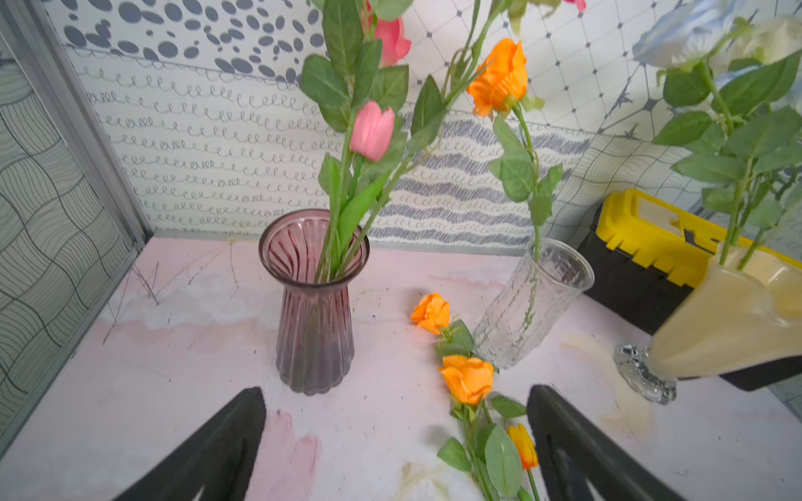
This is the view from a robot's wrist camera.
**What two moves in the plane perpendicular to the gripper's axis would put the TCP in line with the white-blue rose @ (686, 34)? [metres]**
0.258 metres right and 0.131 metres up

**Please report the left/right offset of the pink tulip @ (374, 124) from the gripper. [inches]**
0.7 inches left

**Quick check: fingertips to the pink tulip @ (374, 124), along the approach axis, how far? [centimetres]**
18.3 centimetres

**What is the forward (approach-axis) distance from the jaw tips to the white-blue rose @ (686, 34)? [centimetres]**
23.8 centimetres

